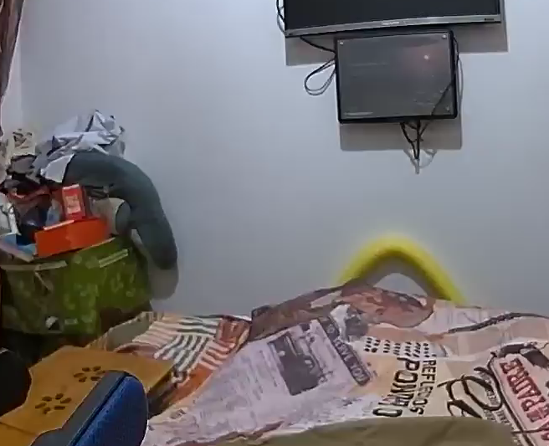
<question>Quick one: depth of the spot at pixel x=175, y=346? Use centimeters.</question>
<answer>125.8 cm</answer>
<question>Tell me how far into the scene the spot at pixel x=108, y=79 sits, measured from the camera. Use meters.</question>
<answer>2.026 m</answer>
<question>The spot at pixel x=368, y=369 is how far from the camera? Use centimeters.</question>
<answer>84.4 cm</answer>
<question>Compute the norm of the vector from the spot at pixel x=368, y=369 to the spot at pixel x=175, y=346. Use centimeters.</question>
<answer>58.6 cm</answer>
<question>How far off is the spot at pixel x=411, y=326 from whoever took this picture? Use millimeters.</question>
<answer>943 mm</answer>
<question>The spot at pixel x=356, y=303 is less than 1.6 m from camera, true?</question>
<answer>yes</answer>
